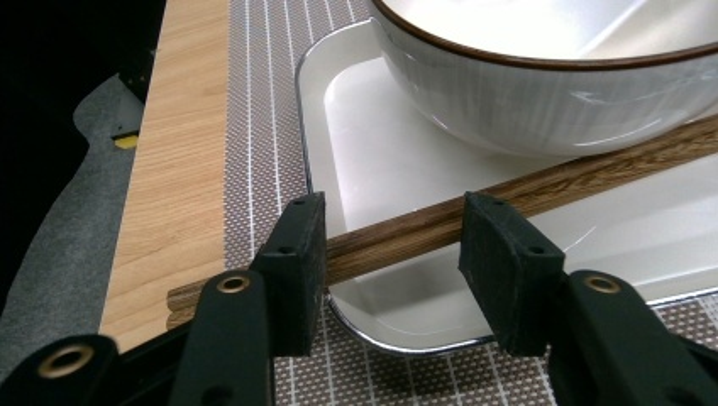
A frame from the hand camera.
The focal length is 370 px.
In the comparison between the smooth white tray located at 381,159 and the bowl located at 541,76, the closer to the camera is the bowl.
In the real scene, the spot at pixel 351,219 and the bowl located at 541,76 are separated by 8.5 cm, point to point.
Taking depth into account, the spot at pixel 442,104 and the smooth white tray located at 381,159 are 5.6 cm apart.
A straight line from the spot at pixel 188,271 to the spot at pixel 381,154 would be 9.3 cm long.
The nearer to the camera, of the spot at pixel 473,88 and the spot at pixel 381,154, is the spot at pixel 473,88.
